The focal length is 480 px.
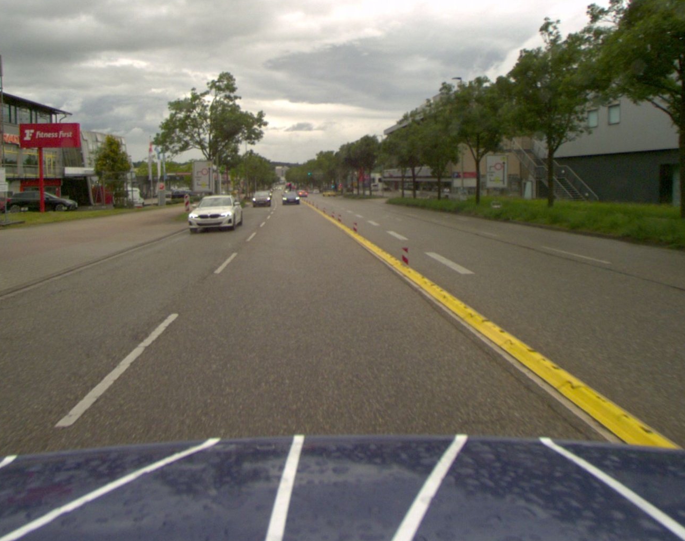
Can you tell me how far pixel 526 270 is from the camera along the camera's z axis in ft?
33.9

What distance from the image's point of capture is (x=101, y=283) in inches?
354

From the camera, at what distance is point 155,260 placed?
12025mm

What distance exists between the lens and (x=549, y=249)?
14087 mm

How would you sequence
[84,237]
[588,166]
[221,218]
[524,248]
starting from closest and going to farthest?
[524,248] < [84,237] < [221,218] < [588,166]

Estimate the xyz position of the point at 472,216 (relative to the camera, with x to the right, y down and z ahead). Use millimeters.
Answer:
(7538, -3330, 29218)

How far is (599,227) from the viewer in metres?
17.5

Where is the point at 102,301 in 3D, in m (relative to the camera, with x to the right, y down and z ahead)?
(-3.88, 0.50, 7.57)

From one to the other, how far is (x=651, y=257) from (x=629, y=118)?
29.3 meters

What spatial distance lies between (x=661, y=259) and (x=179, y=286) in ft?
37.1

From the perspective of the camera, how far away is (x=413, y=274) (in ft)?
30.8

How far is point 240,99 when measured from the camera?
30.9 m

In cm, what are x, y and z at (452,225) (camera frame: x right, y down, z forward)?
(488, -216, 2240)

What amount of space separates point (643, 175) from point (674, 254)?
2723 cm

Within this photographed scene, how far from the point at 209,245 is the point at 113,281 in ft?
18.5

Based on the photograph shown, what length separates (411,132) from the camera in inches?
1694

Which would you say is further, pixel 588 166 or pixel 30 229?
pixel 588 166

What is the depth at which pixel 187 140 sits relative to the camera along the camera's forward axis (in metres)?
32.1

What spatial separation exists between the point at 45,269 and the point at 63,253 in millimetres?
2442

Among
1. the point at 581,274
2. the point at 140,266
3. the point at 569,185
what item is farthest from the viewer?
the point at 569,185

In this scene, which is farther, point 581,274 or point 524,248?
point 524,248

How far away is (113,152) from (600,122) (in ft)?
128

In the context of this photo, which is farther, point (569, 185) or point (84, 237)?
point (569, 185)
